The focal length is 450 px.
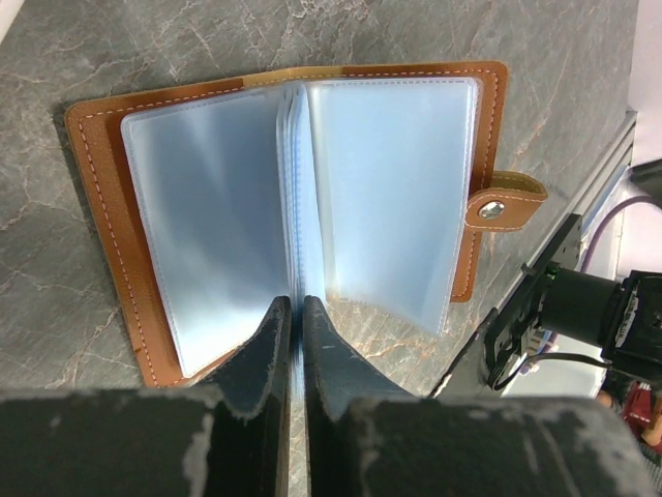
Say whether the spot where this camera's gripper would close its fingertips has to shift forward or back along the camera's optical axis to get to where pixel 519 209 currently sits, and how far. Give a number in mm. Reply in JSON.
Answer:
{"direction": "forward", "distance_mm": 33}

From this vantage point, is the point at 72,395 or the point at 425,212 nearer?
the point at 72,395

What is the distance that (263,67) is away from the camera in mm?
162

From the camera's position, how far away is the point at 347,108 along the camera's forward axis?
154mm

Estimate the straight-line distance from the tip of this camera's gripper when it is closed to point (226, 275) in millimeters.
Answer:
34

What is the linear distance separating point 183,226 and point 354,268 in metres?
0.068

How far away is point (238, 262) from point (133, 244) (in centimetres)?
4.1

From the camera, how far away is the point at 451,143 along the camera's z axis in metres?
0.155

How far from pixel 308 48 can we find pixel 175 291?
0.350 ft

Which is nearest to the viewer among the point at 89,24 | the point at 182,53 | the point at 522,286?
the point at 89,24

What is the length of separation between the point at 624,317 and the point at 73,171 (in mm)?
409

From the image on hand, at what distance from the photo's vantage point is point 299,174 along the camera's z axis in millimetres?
133

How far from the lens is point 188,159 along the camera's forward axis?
0.142 m

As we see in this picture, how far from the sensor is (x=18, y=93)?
0.109m

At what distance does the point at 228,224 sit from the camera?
15.9cm

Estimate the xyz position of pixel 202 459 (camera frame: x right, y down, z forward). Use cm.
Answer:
(-0.9, 1.5, 3.2)

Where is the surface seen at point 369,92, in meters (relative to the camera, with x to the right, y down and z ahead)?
(0.013, -0.053, 0.154)

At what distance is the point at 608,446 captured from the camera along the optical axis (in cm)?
3.3

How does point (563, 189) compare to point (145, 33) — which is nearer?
point (145, 33)

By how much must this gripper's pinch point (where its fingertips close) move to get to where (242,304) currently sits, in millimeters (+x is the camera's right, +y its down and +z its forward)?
(-24, 3, 27)

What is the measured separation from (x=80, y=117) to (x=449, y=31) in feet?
0.649

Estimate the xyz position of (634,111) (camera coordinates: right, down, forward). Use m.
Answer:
(0.383, -0.174, 0.587)

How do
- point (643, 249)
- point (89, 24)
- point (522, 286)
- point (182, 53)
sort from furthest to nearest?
point (643, 249) > point (522, 286) > point (182, 53) > point (89, 24)

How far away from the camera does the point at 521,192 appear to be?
177mm

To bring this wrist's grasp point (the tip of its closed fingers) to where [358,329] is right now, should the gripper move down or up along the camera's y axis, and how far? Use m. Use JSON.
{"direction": "down", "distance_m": 0.026}

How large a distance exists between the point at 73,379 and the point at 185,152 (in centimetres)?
8.1

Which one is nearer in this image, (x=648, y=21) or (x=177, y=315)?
(x=177, y=315)
